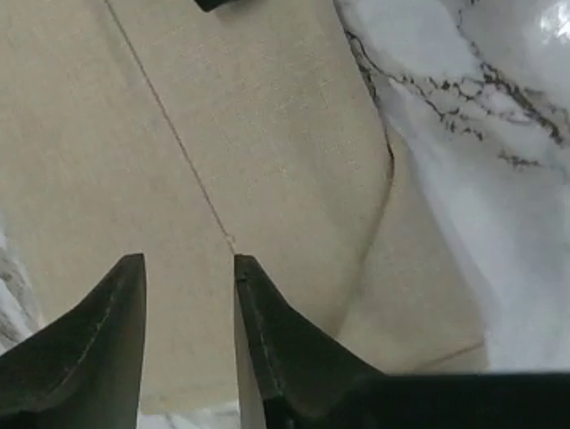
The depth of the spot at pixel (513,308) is 22 cm.
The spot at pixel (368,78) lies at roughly 21 cm from the camera.
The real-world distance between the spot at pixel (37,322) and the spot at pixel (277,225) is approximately 13 cm.
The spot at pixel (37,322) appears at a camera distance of 28 cm.
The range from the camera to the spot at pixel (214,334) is 26 cm.
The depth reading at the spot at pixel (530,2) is 19 cm.
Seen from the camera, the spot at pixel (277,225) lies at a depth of 23 cm.
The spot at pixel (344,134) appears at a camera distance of 21 cm.
